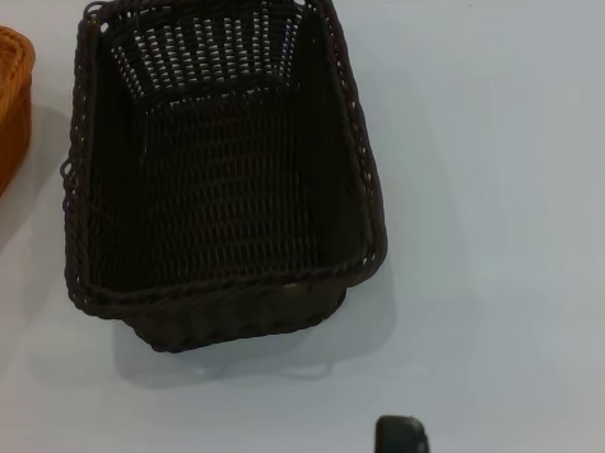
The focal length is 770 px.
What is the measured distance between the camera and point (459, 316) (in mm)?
526

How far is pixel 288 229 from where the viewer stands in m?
0.566

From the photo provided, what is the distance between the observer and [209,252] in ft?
1.834

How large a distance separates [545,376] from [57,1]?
556mm

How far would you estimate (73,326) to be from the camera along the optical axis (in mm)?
542

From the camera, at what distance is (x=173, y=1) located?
1.945 ft

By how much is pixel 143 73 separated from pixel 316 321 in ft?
0.838

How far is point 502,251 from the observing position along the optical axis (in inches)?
21.81

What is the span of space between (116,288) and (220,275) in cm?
8.6

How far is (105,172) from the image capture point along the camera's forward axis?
0.523 m

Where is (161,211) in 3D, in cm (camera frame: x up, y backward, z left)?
(1.1, -58.2, 10.6)

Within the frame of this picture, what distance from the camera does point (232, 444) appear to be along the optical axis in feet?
1.592

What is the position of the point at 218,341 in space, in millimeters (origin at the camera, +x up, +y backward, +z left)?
(-78, -519, 57)

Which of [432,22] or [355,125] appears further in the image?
[432,22]

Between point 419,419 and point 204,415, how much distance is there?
13.8cm

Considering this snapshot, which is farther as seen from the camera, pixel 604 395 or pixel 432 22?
pixel 432 22

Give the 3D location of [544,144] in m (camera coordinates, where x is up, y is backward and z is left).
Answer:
(0.064, -0.608, -0.189)

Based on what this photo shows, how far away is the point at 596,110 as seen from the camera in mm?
625

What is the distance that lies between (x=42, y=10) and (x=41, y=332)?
34.8cm

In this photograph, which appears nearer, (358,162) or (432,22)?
(358,162)

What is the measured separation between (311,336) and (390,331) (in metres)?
0.054
